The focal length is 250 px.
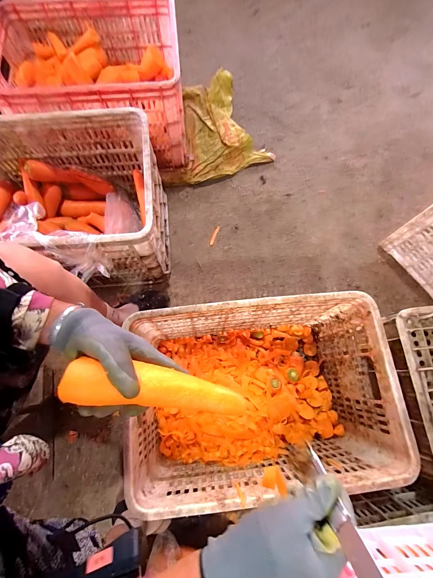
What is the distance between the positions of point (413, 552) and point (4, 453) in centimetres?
56.7

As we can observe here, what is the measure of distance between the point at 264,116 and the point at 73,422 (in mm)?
1239

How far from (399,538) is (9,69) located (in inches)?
56.41

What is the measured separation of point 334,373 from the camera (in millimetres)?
648

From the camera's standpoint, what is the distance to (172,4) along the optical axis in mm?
773

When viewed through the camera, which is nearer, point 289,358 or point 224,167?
point 289,358

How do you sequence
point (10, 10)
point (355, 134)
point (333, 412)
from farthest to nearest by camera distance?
1. point (355, 134)
2. point (10, 10)
3. point (333, 412)

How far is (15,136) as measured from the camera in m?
0.656

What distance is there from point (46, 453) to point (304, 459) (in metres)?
0.298

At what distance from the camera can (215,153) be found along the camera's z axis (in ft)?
3.045

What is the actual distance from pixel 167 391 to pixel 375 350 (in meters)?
0.436

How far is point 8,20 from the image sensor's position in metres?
0.796

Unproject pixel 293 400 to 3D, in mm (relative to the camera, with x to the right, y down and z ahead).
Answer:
(196, 293, 613)

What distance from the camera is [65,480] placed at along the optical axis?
0.623 metres

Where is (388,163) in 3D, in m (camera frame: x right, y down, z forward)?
(0.632, -0.448, 0.975)

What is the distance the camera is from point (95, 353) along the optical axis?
0.862 ft

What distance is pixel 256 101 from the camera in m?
1.030

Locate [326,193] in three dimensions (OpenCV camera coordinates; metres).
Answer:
(0.390, -0.328, 0.928)

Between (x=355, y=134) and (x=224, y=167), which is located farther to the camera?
(x=355, y=134)

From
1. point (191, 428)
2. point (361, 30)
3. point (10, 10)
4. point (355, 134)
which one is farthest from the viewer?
point (361, 30)

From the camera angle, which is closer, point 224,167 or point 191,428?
point 191,428

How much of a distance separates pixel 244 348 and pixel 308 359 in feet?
0.668

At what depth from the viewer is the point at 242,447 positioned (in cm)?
53.1
